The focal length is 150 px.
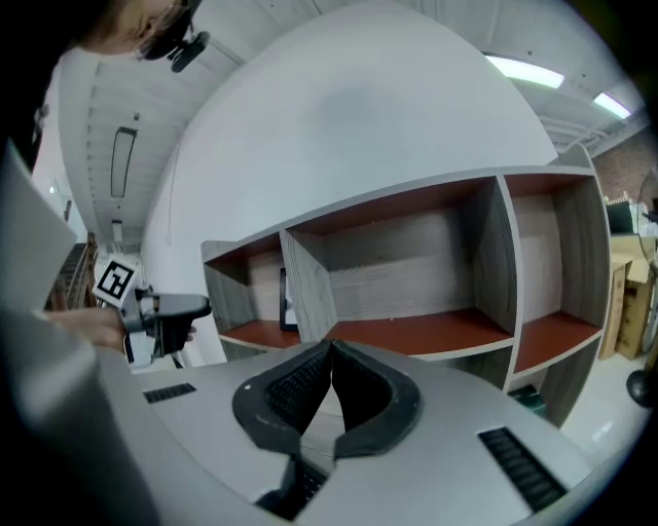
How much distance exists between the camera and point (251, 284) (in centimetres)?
47.0

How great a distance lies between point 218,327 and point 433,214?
590 mm

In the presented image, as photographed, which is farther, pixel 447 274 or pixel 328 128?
pixel 328 128

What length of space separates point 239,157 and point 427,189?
0.656m

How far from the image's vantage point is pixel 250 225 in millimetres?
458

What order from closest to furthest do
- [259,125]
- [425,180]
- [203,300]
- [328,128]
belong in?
[425,180] < [203,300] < [328,128] < [259,125]

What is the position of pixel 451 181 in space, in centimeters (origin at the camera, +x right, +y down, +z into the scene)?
(13.9, -9.4, 14.0)

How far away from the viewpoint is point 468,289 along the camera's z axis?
23.9cm

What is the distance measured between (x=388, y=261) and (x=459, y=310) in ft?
0.570

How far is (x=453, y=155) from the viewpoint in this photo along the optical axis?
232 mm

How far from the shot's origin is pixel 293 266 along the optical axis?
0.799ft

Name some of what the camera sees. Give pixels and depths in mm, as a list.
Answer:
- shelf (411, 268): 283 mm

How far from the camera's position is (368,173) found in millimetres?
308

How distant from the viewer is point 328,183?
34.5 centimetres

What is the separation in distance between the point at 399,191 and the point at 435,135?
0.251m

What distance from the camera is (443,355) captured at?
0.153 m

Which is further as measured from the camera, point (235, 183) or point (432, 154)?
point (235, 183)

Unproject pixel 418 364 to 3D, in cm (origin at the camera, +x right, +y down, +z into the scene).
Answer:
(4.5, 5.3, 6.6)
